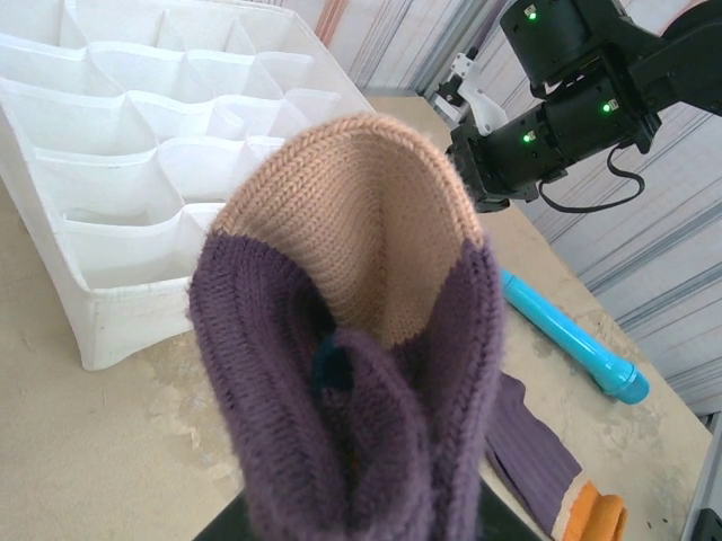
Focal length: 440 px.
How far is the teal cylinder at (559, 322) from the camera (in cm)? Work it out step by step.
True size ≈ 23.0 cm
Edge pixels: (503, 270), (643, 400)
Apparent size = √((643 - 503)² + (400 - 270)²) = 191 px
Distance = focal length × true size / apparent size = 440 × 23.0 / 191 = 53.0 cm
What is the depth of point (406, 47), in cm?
73.7
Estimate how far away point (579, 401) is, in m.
0.526
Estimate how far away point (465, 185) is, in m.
0.364
